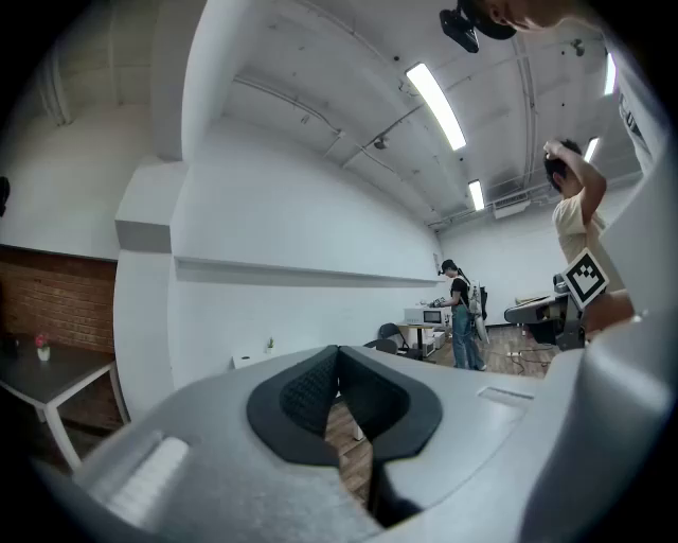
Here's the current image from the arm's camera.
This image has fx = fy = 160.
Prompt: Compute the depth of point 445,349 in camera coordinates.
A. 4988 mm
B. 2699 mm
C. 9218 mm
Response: B

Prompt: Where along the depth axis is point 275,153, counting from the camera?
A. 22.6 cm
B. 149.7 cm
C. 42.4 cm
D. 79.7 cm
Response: B

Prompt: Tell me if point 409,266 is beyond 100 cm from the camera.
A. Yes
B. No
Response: A

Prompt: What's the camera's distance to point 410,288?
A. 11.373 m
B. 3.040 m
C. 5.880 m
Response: B

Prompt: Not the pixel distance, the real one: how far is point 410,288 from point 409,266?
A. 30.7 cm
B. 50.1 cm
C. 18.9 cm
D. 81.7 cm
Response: B

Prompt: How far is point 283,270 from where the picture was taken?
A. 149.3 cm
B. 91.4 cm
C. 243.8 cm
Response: A

